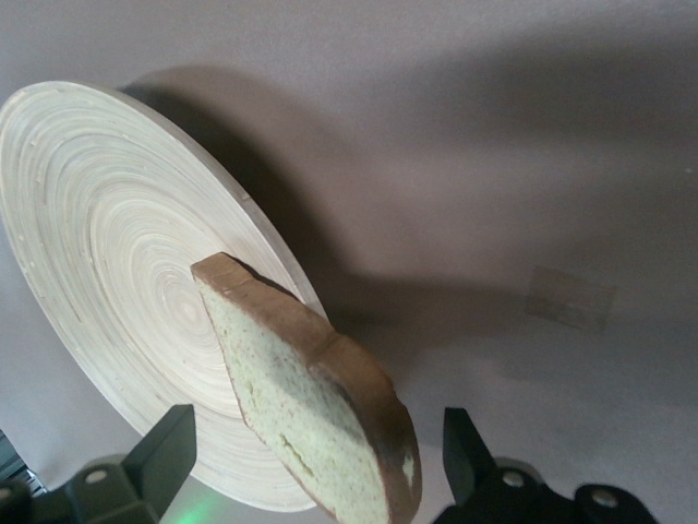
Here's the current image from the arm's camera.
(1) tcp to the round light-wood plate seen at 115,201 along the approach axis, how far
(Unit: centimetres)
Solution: That'd be 10.5 centimetres.
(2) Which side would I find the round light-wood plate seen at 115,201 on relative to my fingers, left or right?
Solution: The round light-wood plate seen at 115,201? left.
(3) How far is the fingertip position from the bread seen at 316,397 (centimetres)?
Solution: 1.1 centimetres from the fingertips.
